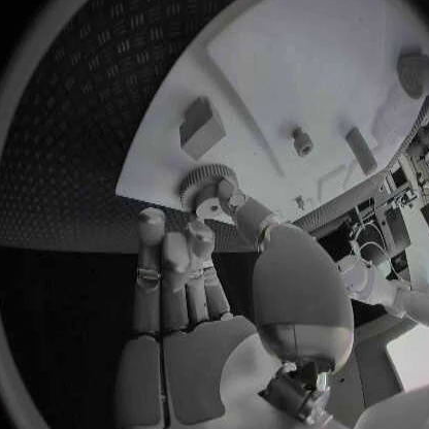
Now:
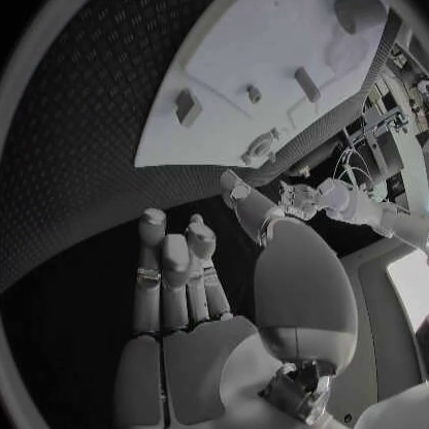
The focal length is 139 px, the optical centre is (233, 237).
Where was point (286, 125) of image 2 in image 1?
[311, 195]
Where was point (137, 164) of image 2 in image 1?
[120, 190]
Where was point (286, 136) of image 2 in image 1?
[308, 207]
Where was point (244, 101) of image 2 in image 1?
[286, 149]
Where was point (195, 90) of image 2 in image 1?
[218, 103]
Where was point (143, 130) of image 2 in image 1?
[131, 143]
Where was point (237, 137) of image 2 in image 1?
[258, 197]
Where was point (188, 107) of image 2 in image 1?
[201, 121]
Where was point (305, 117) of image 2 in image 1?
[333, 189]
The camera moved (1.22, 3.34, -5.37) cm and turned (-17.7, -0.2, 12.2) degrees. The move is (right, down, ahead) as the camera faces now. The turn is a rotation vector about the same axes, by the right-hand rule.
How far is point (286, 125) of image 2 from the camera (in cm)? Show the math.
In image 1: (311, 195)
Lens distortion: too large to triangulate
Estimated depth ≈ 26.0 cm
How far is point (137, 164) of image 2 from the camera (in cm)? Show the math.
In image 1: (120, 190)
Lens distortion: too large to triangulate
Estimated depth ≈ 13.9 cm
